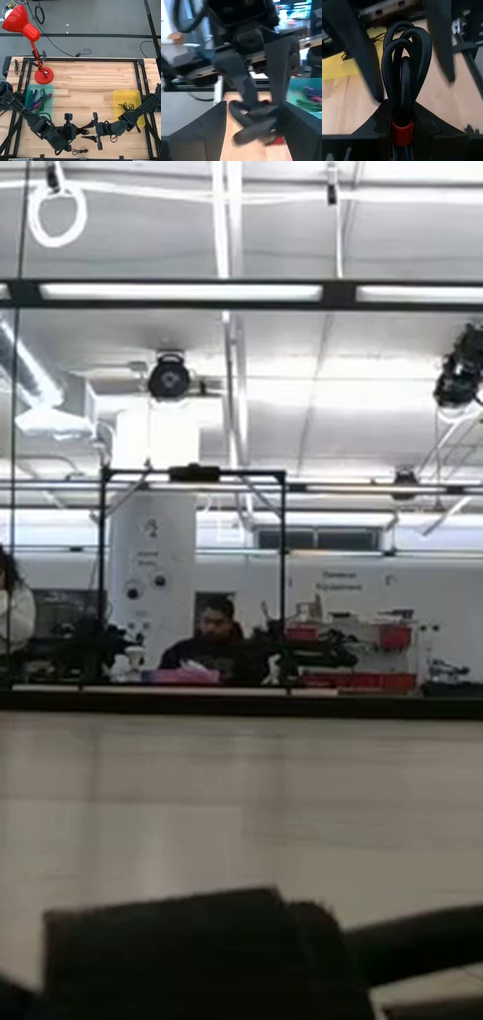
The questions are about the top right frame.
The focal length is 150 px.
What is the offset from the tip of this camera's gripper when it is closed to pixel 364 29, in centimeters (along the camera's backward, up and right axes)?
(-0.4, 6.1, -2.9)

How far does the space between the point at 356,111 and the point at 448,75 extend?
12.76 inches

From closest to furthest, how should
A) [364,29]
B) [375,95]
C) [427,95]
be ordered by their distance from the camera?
[375,95]
[364,29]
[427,95]

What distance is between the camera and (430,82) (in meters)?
0.378

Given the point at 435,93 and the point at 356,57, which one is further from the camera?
the point at 435,93

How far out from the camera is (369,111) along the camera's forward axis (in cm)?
35.5

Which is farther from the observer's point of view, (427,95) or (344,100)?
(344,100)

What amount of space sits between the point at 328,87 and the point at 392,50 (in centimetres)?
41.0

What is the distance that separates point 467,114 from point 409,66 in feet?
0.910

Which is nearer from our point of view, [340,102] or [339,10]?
[339,10]

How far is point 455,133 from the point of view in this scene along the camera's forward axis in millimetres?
62

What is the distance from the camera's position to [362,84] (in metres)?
0.409

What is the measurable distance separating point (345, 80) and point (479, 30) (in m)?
0.538

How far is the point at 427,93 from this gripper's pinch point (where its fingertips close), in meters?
0.258

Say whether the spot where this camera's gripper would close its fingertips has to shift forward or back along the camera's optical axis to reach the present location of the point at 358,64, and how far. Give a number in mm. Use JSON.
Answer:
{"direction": "back", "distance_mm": 18}

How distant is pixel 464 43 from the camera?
43.2 centimetres

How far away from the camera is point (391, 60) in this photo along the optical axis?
8.3 centimetres

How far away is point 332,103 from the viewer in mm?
389

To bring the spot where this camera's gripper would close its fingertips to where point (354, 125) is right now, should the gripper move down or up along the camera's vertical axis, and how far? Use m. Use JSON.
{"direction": "down", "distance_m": 0.089}

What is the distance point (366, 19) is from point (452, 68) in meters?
0.087

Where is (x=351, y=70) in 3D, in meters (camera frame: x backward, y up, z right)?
(-0.418, 0.029, -0.152)

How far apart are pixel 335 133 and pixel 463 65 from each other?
1.210 ft

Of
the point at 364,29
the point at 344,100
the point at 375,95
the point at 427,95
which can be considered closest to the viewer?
the point at 375,95

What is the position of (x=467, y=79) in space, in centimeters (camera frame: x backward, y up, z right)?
(-36.7, 0.1, 15.4)

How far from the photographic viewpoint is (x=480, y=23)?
1.887ft

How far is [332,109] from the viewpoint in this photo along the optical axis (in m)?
0.377

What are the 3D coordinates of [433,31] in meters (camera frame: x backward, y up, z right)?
(-0.092, 0.030, 0.019)
